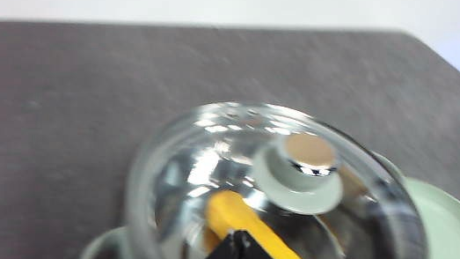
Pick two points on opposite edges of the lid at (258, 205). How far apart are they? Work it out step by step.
Physical span ≈ 23.9 cm
Opposite edges: (128, 190), (420, 225)
Span in the image = √((420 − 128)² + (225 − 190)²) = 294 px
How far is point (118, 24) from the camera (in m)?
0.725
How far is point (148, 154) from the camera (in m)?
0.321
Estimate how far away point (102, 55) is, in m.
0.640
